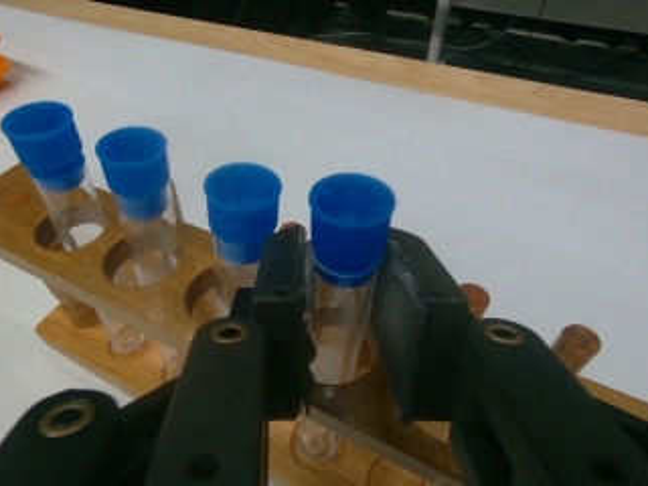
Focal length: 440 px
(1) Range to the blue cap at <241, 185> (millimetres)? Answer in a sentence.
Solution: The distance between the lens and the blue cap at <241, 185> is 79 millimetres.
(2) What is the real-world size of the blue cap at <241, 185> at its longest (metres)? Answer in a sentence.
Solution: At full length, the blue cap at <241, 185> measures close to 0.019 metres.
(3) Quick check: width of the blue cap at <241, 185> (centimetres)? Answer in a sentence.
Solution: A gripper closing on the blue cap at <241, 185> needs an opening of about 1.2 centimetres.
